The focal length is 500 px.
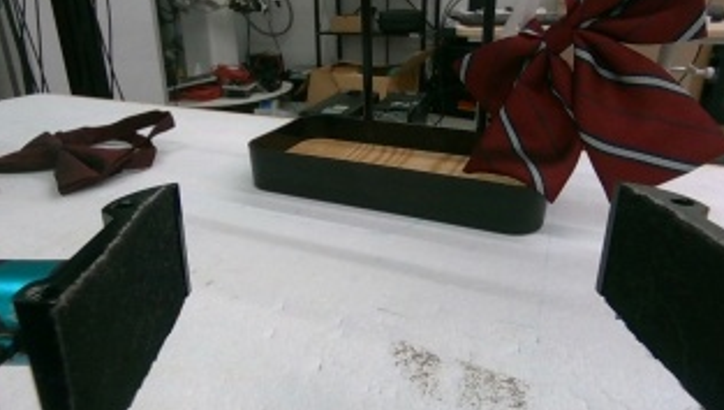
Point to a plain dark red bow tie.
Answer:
(79,156)

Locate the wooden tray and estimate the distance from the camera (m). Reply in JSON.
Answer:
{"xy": [394, 200], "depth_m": 0.309}

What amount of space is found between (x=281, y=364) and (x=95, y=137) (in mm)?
344

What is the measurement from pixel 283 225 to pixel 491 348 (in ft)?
0.47

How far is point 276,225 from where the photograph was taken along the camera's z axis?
0.983 feet

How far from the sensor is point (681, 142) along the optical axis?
0.26 m

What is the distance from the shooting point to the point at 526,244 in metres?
0.28

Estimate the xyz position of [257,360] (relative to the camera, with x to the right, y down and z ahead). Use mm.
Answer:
(-41, 60, 195)

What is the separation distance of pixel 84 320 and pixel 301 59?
11.594ft

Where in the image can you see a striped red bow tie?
(590,75)

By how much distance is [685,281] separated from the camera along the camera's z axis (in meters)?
0.08

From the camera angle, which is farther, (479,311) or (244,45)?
(244,45)

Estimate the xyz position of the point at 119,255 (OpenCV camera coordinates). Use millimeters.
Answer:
(-35, 7, 71)

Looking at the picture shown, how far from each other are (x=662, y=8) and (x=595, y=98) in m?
0.05

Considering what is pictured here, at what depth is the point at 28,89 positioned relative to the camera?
119.4cm

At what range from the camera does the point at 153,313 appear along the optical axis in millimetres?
83

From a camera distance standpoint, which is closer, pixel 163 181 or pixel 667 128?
pixel 667 128

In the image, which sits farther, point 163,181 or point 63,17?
point 63,17

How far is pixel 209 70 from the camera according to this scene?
3.00m

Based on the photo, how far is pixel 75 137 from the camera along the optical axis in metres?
0.43
